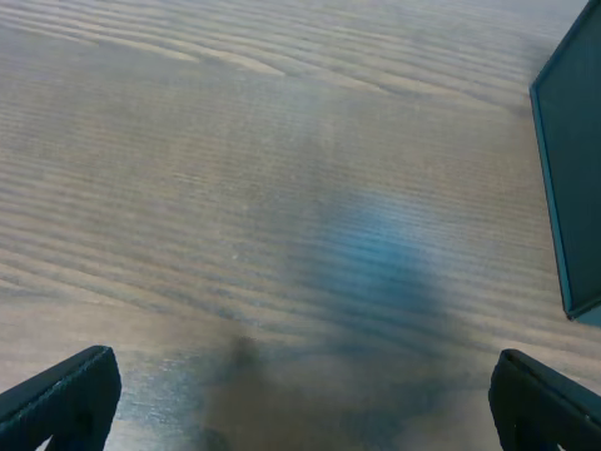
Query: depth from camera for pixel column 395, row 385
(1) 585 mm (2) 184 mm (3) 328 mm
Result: (2) 184 mm
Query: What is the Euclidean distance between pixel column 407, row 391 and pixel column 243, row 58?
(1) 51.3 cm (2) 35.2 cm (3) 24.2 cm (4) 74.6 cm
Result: (3) 24.2 cm
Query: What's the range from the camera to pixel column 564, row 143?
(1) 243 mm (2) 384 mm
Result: (1) 243 mm
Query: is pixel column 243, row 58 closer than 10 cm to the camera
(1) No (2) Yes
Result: (1) No
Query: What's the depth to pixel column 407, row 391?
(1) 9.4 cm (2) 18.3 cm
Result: (2) 18.3 cm
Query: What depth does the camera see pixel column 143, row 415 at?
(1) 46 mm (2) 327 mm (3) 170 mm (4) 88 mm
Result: (3) 170 mm
